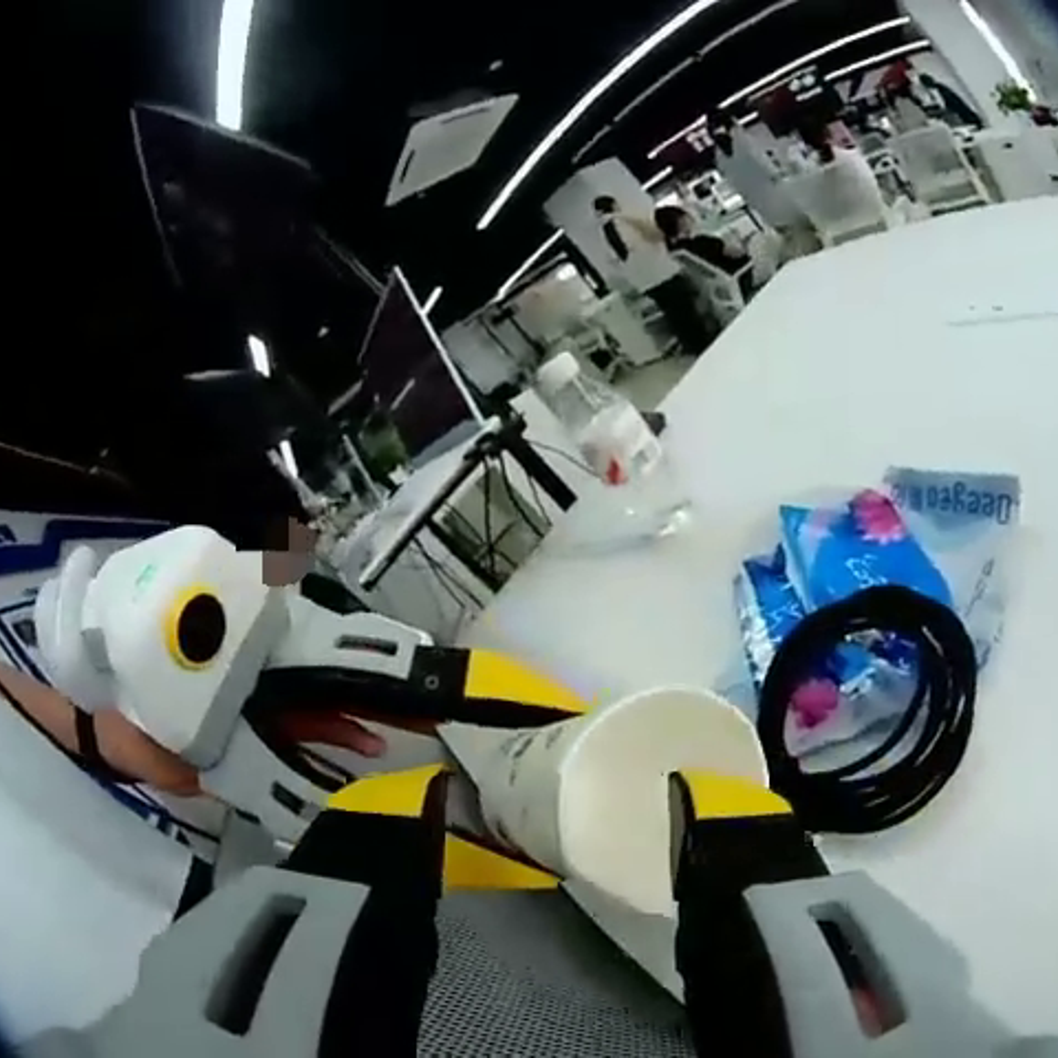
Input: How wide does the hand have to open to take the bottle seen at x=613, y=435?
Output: 5.6 cm
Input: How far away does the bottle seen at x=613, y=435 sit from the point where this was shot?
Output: 35.4 cm
